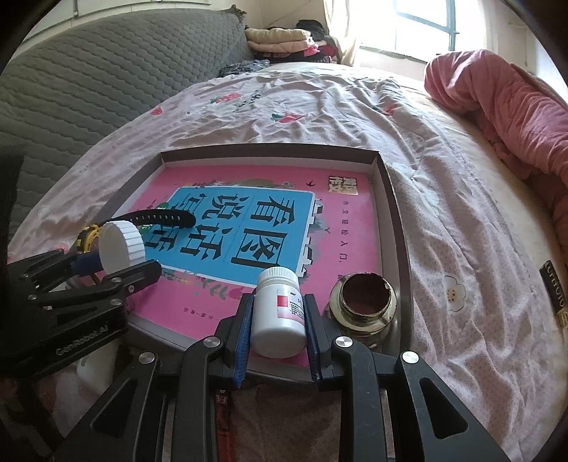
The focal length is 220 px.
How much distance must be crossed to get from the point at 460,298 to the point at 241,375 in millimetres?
173

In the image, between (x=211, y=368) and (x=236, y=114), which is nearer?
(x=211, y=368)

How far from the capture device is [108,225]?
133 millimetres

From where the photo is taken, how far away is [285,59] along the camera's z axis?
1267 mm

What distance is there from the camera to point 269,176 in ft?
0.80

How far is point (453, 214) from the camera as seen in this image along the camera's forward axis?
193mm

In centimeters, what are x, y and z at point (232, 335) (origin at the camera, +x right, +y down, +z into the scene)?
(-1.9, 3.6, 8.1)

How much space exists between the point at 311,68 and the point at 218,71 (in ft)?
1.82

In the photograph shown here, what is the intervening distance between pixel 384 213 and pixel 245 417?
18.7 centimetres

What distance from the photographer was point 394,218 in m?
0.15

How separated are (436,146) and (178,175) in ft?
1.29

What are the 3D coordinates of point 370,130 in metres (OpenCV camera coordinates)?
(0.159, -0.201, 0.328)

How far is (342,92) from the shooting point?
462 millimetres

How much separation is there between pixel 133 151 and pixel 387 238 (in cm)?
48.9

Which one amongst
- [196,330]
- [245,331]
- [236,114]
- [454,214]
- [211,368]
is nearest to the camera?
[211,368]

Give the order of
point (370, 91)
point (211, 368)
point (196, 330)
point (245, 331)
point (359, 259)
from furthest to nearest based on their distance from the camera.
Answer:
point (370, 91), point (359, 259), point (196, 330), point (245, 331), point (211, 368)

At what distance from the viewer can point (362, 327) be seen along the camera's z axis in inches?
3.82

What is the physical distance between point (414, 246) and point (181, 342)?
0.19 meters

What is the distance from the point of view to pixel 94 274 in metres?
0.15

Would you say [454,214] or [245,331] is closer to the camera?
[245,331]

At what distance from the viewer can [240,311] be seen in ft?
0.32

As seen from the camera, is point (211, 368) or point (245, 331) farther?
point (245, 331)

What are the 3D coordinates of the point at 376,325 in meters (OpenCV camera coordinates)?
(0.048, 0.041, 0.097)
